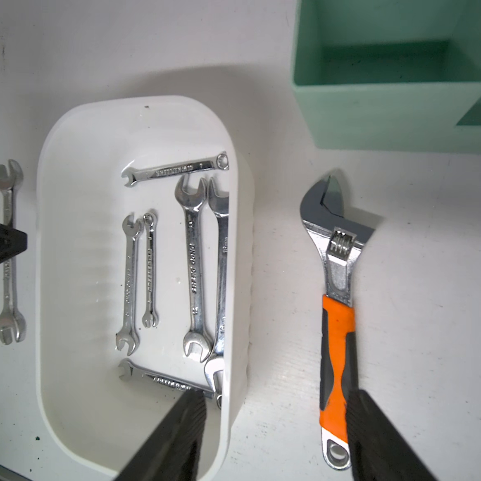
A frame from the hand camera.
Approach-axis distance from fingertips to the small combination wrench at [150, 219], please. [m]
0.173 m.
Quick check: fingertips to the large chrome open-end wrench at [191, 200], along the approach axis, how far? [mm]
165 mm.
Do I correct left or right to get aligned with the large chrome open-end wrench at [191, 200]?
Left.
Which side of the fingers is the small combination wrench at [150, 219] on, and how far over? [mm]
Left: 108 mm.
